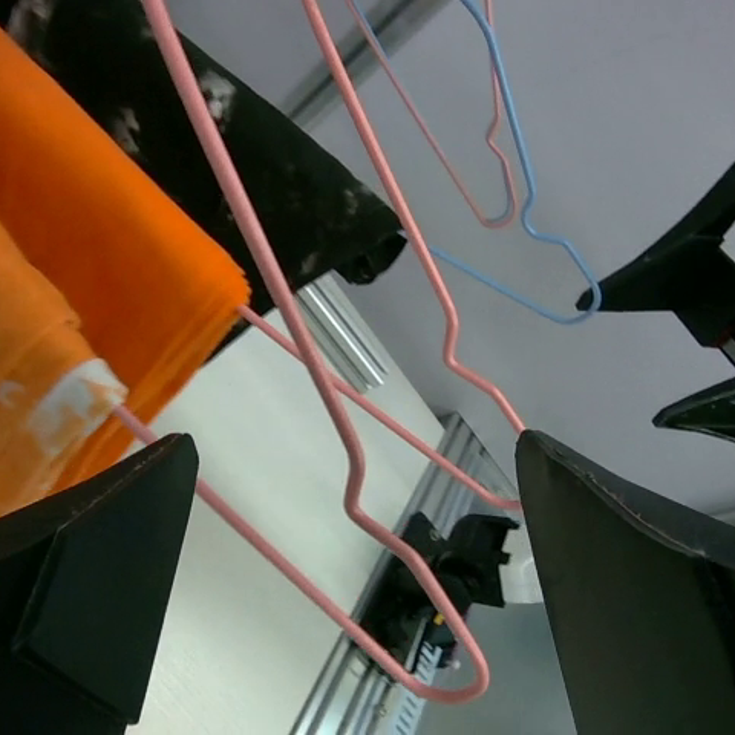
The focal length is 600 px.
(1) How far ahead along the tool axis is the black garment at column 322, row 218 from the TCP?
A. 21.8 cm
B. 11.4 cm
Solution: A.
(2) left or right to line up w/ the black garment?
A. left
B. right
Solution: A.
